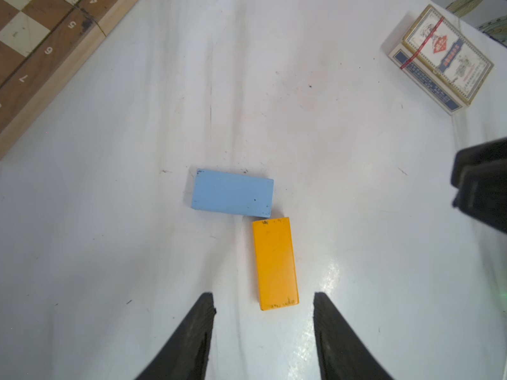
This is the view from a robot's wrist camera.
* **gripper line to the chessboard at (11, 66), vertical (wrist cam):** 9.0 cm up
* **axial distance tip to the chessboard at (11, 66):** 10.9 cm
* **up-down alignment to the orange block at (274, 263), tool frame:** 3.2 cm down
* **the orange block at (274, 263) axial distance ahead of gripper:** 5.4 cm
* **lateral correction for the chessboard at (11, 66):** Left
